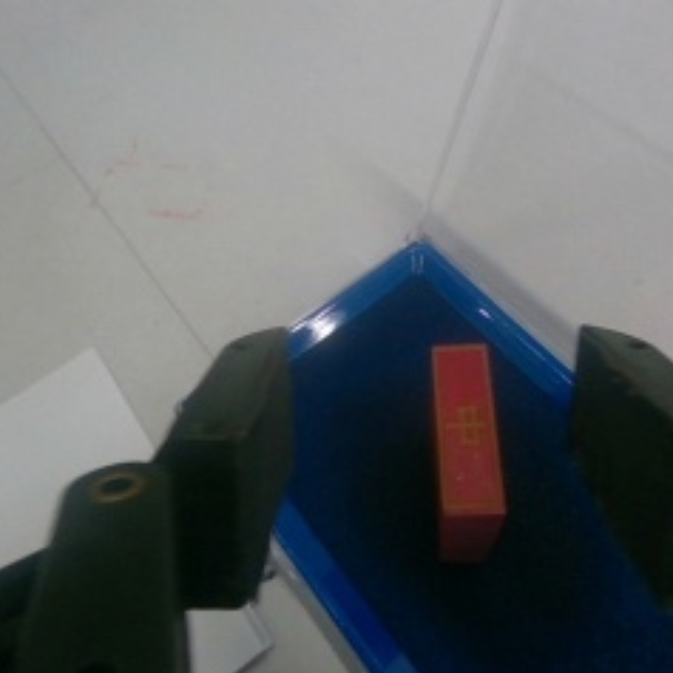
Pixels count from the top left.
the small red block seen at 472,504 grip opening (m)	0.010
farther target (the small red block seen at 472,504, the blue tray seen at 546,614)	blue tray
